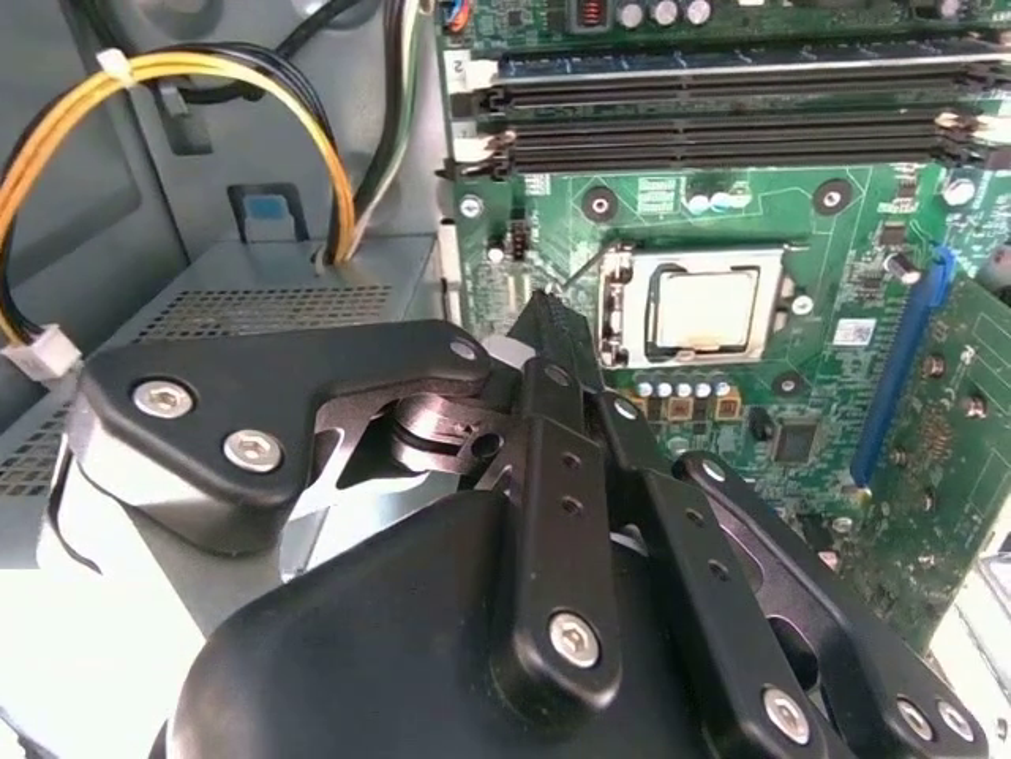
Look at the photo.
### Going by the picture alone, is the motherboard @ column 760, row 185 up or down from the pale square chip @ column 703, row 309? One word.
Up.

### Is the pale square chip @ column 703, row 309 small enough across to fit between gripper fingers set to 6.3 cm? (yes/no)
Yes.

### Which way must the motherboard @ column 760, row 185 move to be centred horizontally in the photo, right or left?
Left.

